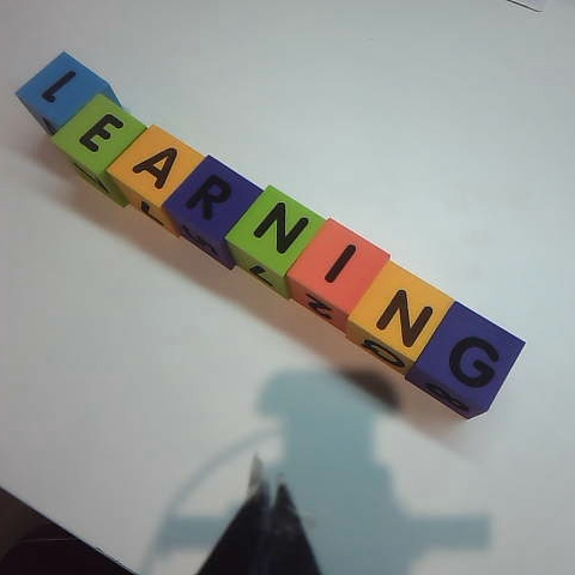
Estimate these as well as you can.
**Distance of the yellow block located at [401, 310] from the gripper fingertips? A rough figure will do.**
26 cm.

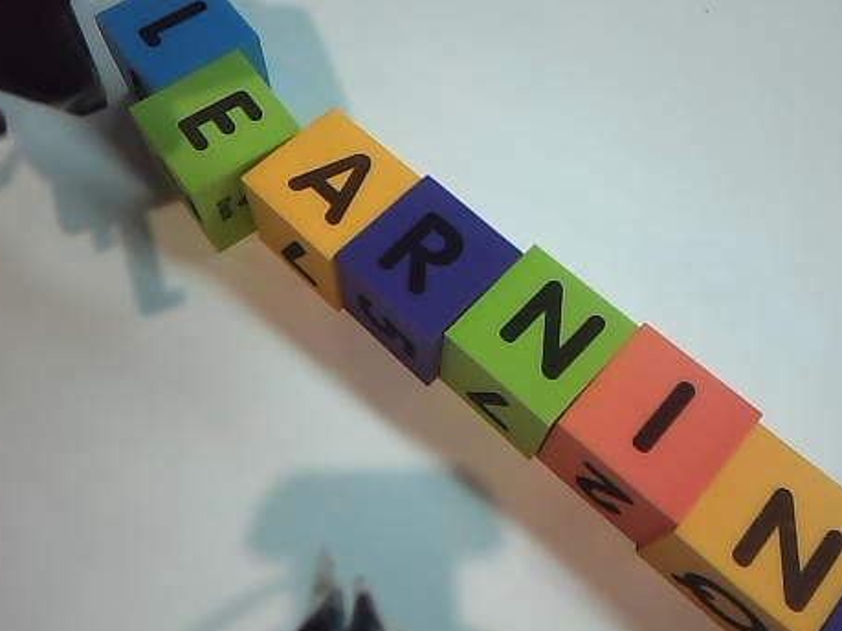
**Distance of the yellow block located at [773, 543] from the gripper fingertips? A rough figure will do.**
22 cm.

